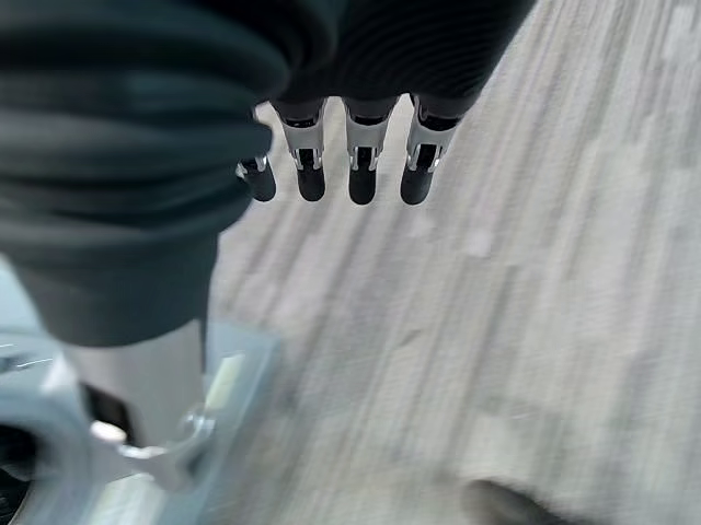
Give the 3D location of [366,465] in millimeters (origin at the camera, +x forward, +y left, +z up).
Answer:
(537, -50, -289)

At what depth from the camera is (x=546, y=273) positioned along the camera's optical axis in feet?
1.836

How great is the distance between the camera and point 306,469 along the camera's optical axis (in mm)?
559

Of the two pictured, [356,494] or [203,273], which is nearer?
[203,273]

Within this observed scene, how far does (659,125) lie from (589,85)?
133mm

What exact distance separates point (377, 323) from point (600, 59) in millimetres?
633

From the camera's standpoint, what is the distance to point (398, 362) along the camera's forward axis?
56.3cm

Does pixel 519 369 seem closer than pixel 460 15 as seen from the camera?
No

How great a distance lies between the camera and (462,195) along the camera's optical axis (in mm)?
610

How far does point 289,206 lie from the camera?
0.679 meters

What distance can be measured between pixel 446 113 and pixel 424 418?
20.18 inches

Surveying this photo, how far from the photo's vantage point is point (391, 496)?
1.702 feet

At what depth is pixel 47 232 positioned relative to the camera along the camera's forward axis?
0.139 feet

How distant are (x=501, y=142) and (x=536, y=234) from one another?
18.0 cm

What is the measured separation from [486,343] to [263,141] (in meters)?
0.561

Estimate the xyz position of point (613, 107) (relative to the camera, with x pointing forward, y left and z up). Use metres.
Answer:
(0.603, -0.488, 0.300)

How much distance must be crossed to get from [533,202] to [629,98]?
25.7 cm

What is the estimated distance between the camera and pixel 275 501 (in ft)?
1.835

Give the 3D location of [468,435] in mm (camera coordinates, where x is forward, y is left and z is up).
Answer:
(519, -200, -234)

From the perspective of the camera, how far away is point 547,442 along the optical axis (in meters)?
0.508

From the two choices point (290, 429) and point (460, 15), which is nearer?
point (460, 15)
